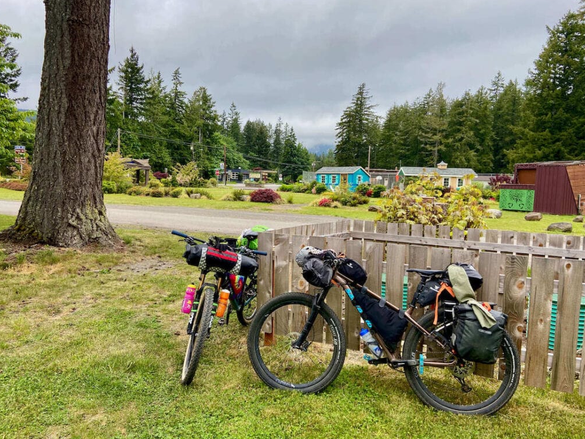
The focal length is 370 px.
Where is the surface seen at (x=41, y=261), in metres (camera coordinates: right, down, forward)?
(-3.94, 0.66, 5.81)

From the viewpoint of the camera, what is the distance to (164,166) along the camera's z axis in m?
60.0

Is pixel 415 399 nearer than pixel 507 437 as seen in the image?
No

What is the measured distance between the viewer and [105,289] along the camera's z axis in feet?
16.7

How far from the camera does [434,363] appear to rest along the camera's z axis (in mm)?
2637

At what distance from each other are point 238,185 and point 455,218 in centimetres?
6054

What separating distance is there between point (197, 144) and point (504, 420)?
64452 mm

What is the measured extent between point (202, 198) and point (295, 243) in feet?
77.6

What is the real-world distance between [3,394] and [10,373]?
32cm

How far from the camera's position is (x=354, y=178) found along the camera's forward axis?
5184 cm

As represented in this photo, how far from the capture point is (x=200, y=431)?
228cm

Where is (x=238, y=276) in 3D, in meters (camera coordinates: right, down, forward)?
(-0.52, 0.55, 3.52)

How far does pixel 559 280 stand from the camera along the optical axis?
2514 millimetres

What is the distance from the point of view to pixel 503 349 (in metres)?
2.50

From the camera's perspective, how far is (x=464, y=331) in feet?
7.81

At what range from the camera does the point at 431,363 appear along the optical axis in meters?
2.64

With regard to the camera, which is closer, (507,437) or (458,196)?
(507,437)

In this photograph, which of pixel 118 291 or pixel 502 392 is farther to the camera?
pixel 118 291

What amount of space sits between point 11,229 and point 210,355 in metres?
5.65

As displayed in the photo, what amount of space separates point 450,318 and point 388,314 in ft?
1.40

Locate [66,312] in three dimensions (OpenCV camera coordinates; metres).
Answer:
(-2.55, 1.05, 4.18)

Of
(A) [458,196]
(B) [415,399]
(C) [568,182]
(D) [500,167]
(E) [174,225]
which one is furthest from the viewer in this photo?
(D) [500,167]

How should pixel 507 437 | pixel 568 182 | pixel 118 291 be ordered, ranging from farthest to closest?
pixel 568 182 → pixel 118 291 → pixel 507 437
